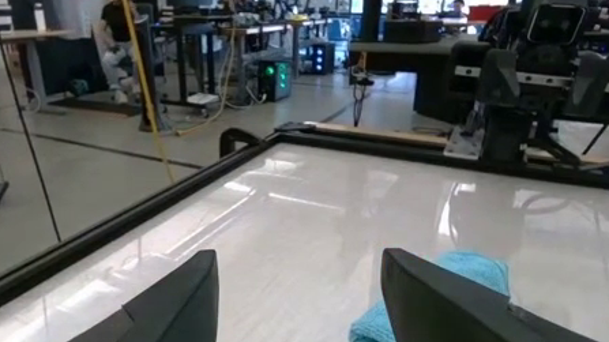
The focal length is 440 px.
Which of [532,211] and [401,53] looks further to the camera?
[401,53]

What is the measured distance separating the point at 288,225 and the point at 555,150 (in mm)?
454

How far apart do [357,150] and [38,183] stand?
2.663 meters

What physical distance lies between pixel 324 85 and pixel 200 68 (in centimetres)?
153.6

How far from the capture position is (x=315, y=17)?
5.038 m

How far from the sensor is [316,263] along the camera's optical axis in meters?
0.447

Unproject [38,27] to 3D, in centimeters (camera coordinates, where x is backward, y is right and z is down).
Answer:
(-396.9, -250.1, -135.2)

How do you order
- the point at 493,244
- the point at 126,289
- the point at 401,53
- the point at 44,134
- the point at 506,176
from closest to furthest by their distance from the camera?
the point at 126,289
the point at 493,244
the point at 506,176
the point at 401,53
the point at 44,134

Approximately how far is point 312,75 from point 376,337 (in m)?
5.621

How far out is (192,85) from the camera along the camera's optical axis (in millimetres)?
4861

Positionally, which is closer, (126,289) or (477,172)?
(126,289)

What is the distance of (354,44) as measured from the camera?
115.7 cm

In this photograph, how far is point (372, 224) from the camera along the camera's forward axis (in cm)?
53.7

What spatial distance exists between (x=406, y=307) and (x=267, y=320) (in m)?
0.289

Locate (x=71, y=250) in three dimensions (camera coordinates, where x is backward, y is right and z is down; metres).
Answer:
(-0.426, -0.239, 0.081)

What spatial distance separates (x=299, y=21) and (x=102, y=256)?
15.769 ft

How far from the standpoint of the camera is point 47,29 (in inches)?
161.13

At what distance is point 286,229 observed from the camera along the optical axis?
51.6 cm

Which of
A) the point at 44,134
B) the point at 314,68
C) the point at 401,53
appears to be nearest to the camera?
the point at 401,53

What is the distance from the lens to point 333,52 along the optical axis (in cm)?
537.9

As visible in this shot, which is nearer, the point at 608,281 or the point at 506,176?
the point at 608,281

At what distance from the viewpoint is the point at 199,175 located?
626 millimetres

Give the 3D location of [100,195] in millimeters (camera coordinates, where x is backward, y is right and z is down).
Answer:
(-2555, -1240, 147)
